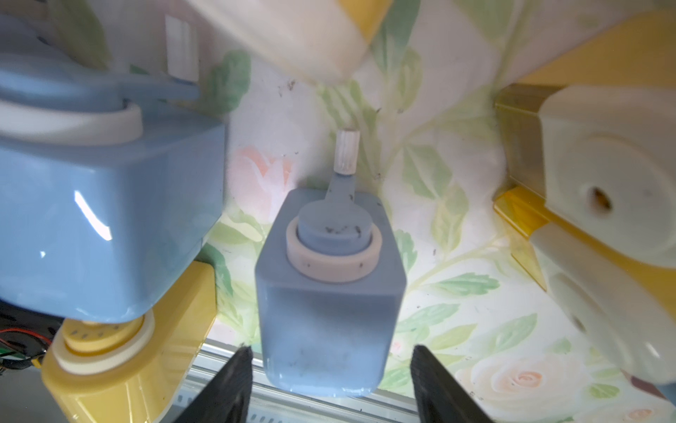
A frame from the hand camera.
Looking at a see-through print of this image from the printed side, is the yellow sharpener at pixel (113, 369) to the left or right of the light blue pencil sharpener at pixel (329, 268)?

left

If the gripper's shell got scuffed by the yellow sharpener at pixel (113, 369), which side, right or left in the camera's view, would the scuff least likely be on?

right

